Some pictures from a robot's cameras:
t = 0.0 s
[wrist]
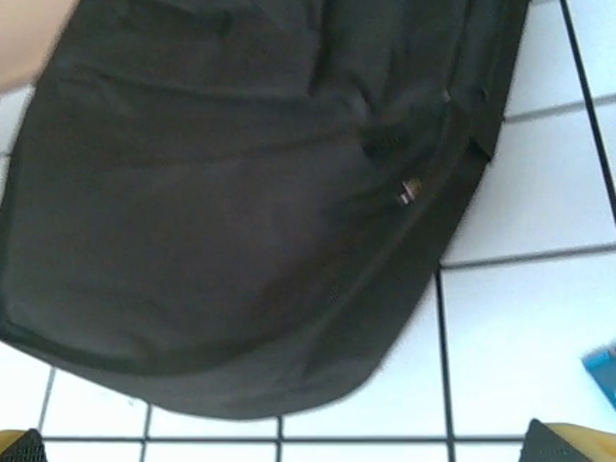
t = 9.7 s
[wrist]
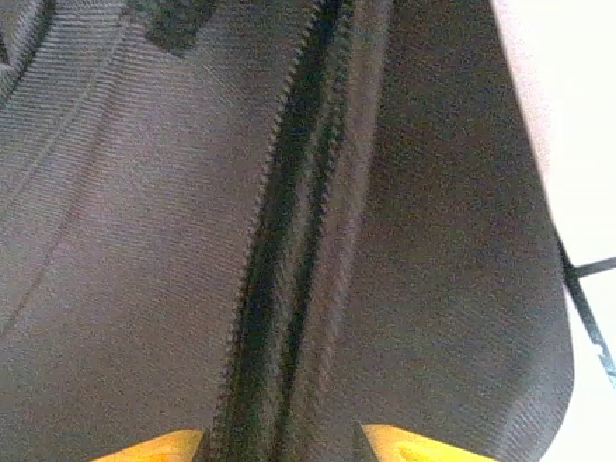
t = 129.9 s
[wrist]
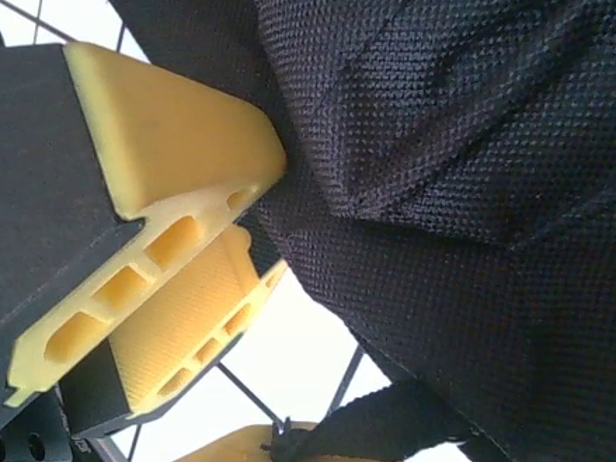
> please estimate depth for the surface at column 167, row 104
9.0 cm
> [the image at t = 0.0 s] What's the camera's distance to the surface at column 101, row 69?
38.3 cm
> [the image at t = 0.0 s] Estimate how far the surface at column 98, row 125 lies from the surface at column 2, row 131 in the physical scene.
32.6 cm
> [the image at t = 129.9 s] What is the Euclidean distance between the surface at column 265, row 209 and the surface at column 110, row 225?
3.9 cm
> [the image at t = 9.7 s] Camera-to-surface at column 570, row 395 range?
15.5 cm
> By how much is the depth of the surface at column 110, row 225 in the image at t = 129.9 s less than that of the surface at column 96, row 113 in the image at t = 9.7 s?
8.5 cm
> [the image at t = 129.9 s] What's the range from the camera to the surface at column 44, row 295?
7.2 cm
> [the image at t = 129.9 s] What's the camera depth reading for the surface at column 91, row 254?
7.4 cm
